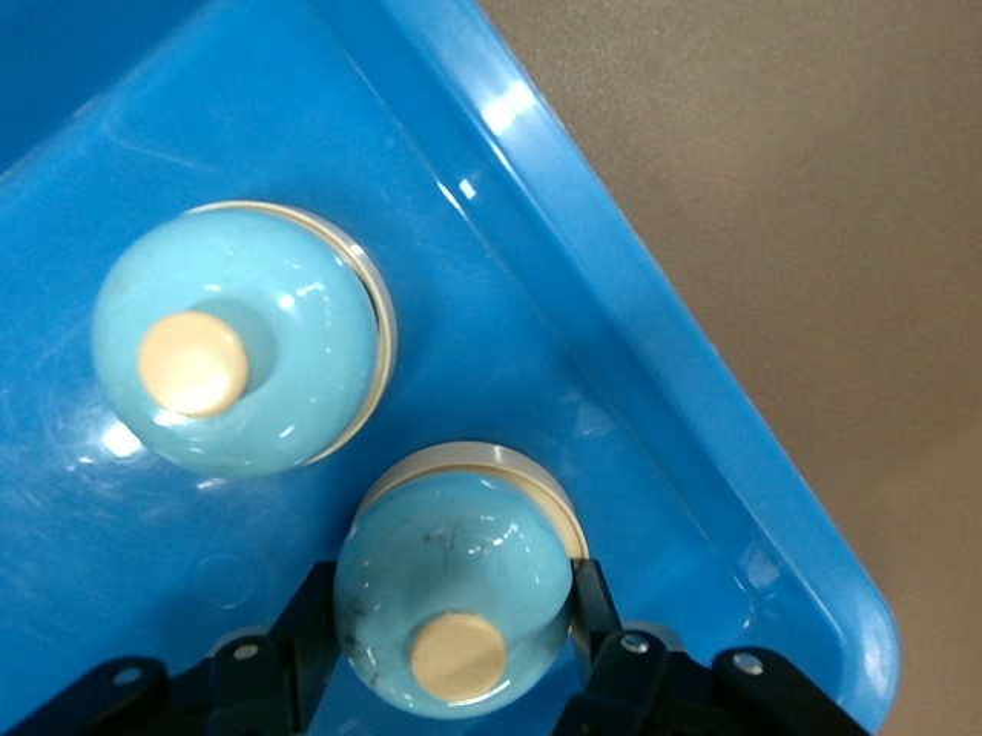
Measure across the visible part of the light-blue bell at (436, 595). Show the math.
Physical size ≈ 5.2 cm
Opposite edges: (335, 595), (568, 595)
Size in the image = 568 − 335 = 233 px
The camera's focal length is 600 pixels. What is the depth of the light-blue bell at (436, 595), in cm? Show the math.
Depth = focal length × physical size ÷ size in the image = 600 × 5.2 ÷ 233 = 13.4 cm
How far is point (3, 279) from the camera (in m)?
0.14
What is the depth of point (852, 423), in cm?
16.8
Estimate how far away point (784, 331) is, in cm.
16.1
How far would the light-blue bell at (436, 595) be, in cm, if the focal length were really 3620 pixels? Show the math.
Depth = focal length × physical size ÷ size in the image = 3620 × 5.2 ÷ 233 = 80.8 cm
